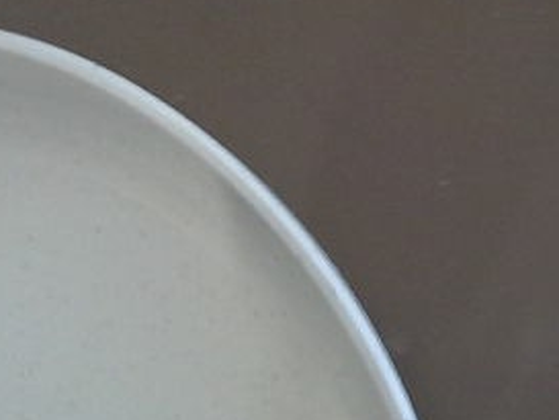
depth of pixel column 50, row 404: 19.6 centimeters.
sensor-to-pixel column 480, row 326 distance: 22.9 centimeters.
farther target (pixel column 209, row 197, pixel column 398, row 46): Pixel column 398, row 46.
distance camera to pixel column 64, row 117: 18.3 centimeters.
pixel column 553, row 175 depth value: 21.5 centimeters.
